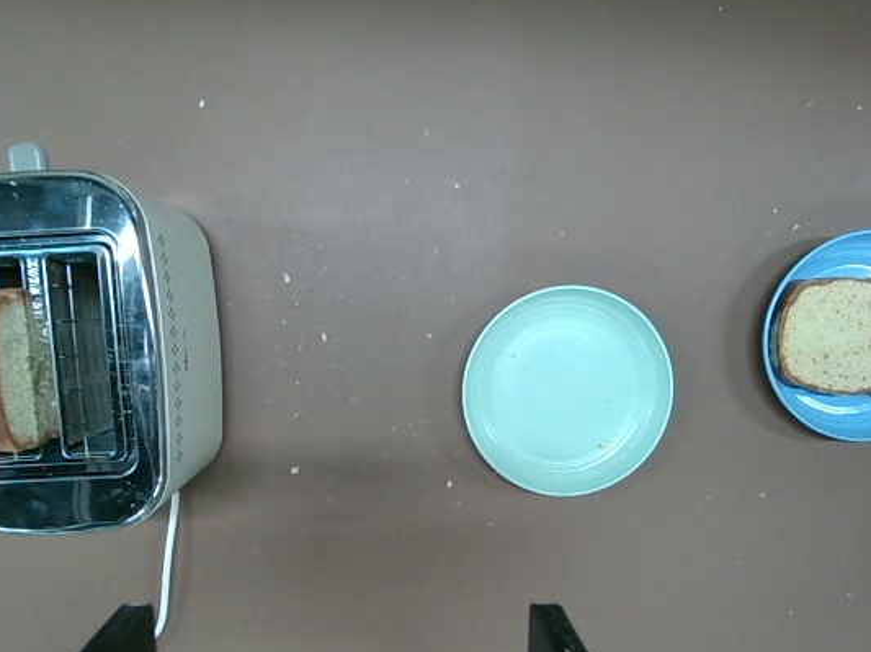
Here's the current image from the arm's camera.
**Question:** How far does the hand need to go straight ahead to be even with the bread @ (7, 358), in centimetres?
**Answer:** 23.2

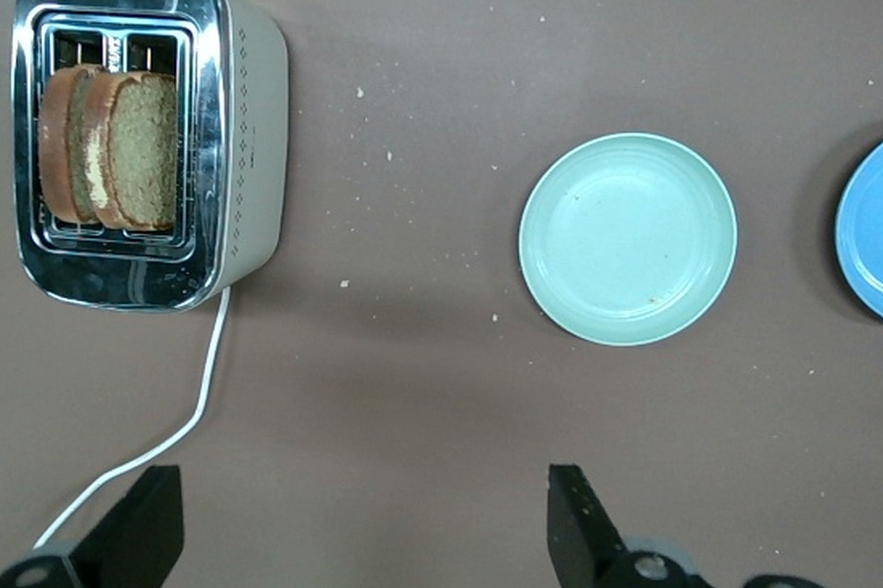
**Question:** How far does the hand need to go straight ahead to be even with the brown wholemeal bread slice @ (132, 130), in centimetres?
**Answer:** 24.5

